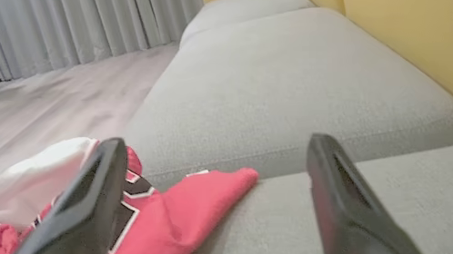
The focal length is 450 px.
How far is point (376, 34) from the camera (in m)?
1.133
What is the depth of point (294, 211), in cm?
37.3
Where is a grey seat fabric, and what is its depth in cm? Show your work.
Location: (277, 77)
Endpoints: (131, 120), (417, 69)
Size in the image = √((417 - 131)² + (120 - 69)²) = 291 px
True size ≈ 49.6 cm
Distance from the camera = focal length × true size / size in the image = 450 × 49.6 / 291 = 76.7 cm
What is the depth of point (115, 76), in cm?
300.1
